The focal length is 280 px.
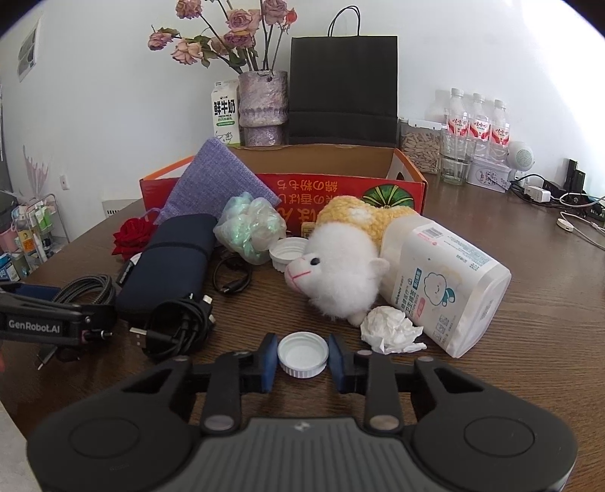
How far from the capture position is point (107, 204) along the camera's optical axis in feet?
3.52

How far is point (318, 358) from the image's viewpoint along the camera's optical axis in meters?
0.14

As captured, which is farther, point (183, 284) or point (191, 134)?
point (191, 134)

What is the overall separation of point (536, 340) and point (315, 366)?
0.18 m

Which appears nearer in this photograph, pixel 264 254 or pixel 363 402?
pixel 363 402

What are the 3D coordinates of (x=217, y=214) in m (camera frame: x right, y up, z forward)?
(-0.092, 0.064, 0.292)

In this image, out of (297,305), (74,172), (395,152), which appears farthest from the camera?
(74,172)

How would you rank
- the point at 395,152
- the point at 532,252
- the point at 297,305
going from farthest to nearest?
the point at 395,152 → the point at 532,252 → the point at 297,305

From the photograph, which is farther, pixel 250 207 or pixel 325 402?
pixel 250 207

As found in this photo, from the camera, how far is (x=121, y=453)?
0.127 ft

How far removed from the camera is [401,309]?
0.18 m

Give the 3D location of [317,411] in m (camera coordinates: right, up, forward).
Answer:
(0.008, -0.074, 0.139)

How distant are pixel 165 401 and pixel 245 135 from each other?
2.427 feet

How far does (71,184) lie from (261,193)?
4.970 feet

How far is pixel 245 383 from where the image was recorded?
92 mm

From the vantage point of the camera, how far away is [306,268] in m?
0.18

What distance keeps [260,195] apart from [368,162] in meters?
0.26

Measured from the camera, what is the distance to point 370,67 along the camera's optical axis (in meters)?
0.49

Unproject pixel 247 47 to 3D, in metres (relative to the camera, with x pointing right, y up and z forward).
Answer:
(-0.127, 0.514, 0.478)

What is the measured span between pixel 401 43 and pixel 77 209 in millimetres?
1658

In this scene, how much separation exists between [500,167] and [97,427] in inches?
28.40

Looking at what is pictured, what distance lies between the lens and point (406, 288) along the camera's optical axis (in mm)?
173

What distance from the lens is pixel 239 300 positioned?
0.22 meters
